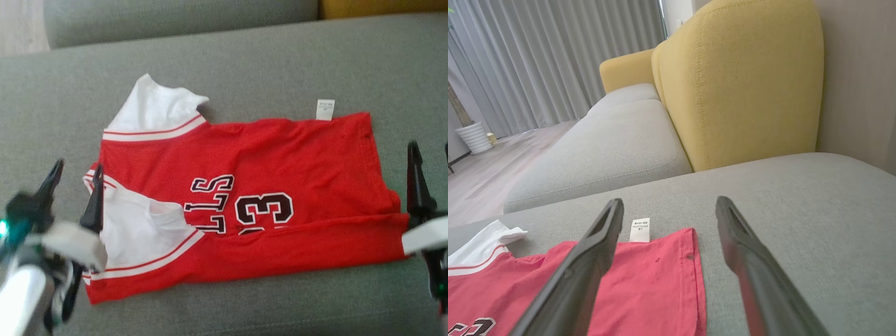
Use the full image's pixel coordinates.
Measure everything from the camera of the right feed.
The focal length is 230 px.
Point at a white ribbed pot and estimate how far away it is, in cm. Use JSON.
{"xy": [474, 138], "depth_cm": 293.7}
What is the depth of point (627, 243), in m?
0.29
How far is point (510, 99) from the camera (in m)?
3.46
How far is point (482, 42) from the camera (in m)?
3.06
